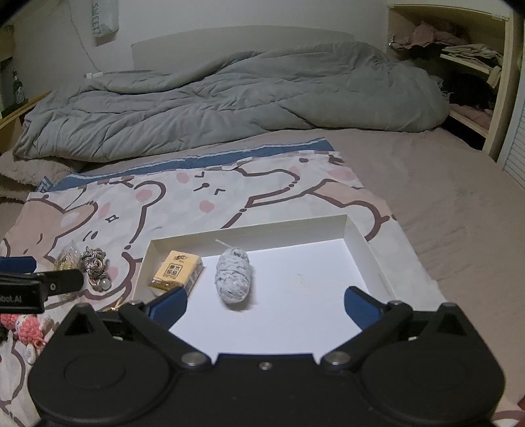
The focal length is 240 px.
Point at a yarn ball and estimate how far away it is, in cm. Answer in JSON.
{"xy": [234, 270], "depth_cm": 31.0}
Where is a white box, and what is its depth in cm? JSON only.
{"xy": [305, 263], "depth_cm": 36.6}
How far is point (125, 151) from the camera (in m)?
0.683
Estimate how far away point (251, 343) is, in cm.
27.5
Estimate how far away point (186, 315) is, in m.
0.306
